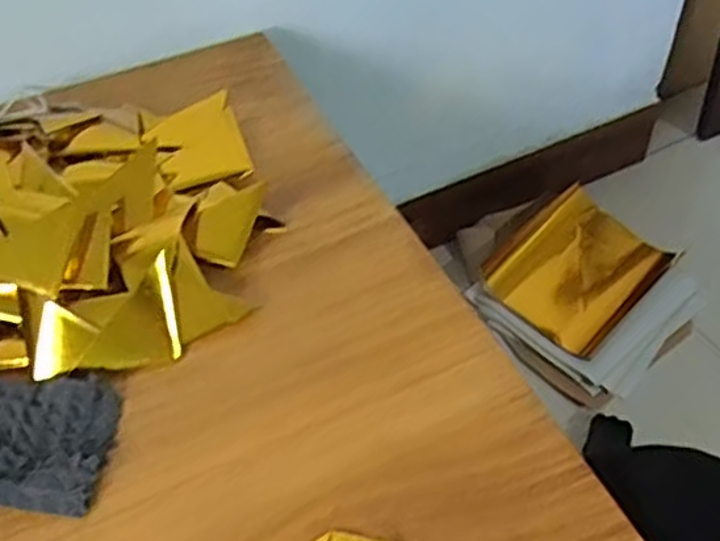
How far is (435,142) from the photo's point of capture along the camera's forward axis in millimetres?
1112

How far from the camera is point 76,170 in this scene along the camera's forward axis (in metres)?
0.585

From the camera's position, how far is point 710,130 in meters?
1.348

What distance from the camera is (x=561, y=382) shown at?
1.021 metres

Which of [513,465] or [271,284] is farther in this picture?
[271,284]

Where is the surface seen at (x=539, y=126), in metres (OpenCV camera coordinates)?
(0.263, -0.211, 1.143)

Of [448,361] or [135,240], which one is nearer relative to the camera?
[448,361]

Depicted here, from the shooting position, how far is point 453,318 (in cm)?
51.8

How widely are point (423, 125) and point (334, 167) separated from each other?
18.72 inches

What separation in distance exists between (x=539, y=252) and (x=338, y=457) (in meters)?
0.773

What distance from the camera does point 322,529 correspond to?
437 millimetres

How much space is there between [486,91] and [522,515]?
80.7 cm

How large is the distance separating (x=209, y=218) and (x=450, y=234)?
62.8 centimetres

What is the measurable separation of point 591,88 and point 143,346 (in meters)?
0.833

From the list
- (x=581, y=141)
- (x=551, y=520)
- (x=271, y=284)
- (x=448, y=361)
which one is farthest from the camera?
(x=581, y=141)

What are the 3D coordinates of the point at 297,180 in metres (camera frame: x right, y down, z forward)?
(-0.052, -0.075, 0.650)

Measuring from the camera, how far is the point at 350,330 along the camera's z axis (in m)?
0.521

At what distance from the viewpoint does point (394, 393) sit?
490 millimetres

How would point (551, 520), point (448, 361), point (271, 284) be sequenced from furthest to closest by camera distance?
point (271, 284) > point (448, 361) > point (551, 520)

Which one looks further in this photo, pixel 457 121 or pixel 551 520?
pixel 457 121

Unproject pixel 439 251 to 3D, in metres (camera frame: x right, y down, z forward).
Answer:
(0.117, -0.028, 1.151)

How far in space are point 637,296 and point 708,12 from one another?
0.442 metres

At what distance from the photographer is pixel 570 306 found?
1.112m
